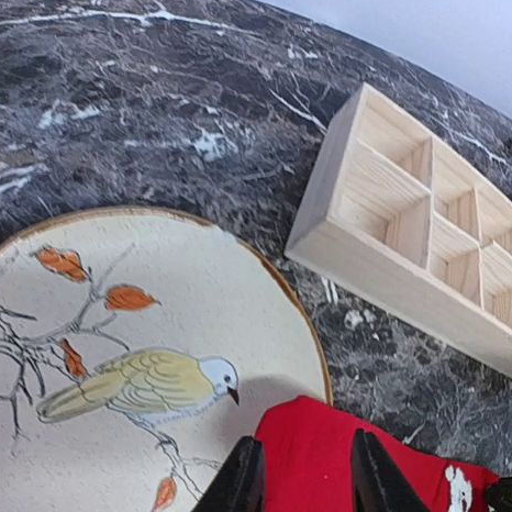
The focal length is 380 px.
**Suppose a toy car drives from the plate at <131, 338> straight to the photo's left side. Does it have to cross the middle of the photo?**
no

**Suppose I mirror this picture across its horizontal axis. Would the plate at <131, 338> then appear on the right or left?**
left

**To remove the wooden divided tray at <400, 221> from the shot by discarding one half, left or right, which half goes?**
right

